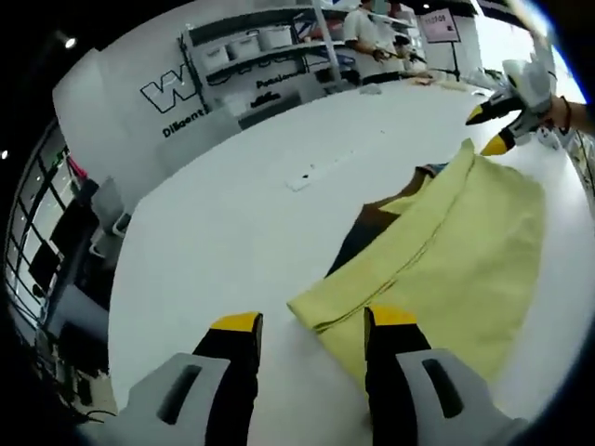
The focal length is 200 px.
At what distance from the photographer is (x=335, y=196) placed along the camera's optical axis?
11.93 inches

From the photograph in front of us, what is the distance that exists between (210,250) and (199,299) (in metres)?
0.080

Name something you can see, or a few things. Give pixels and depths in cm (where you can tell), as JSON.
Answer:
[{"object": "white table", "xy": [214, 232], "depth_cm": 28.9}, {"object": "yellow garment", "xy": [456, 251]}]

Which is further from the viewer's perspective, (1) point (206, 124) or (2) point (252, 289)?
(1) point (206, 124)

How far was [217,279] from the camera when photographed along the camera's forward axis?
22.0cm

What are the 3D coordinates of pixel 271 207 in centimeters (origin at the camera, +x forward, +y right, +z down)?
(31.0, -4.8, -2.4)

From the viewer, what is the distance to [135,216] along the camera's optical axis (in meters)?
0.420

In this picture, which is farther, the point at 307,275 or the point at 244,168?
the point at 244,168

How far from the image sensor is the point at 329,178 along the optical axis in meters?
0.344

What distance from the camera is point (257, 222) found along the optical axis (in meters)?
0.288

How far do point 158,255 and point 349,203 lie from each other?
328mm

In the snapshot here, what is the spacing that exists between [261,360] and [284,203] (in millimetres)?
229

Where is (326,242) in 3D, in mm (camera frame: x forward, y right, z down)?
(237, 30, 23)

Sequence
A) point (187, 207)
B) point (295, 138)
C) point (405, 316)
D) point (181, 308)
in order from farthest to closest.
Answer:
point (295, 138) → point (187, 207) → point (181, 308) → point (405, 316)

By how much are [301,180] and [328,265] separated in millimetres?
195

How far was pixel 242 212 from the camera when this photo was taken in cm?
31.6

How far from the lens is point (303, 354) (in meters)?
0.143

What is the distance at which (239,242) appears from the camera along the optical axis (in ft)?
0.864
